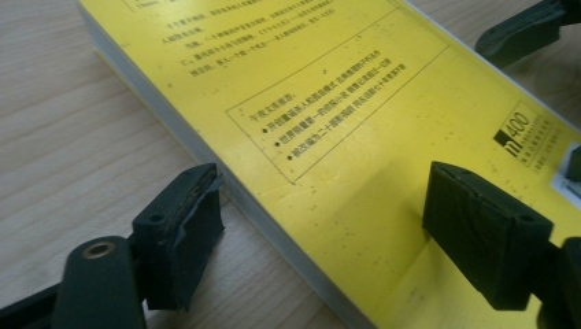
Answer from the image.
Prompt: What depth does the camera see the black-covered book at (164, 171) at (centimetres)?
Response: Not in the image.

Prompt: Between the surface at (97, 135) and the surface at (159, 217), which is at greater depth?
Response: surface at (97, 135)

Prompt: The surface at (428, 221) from the surface at (426, 103), distance (centimetres)?
Response: 5.3

Prompt: Find a yellow cover and give the pixel.
Response: (356, 137)

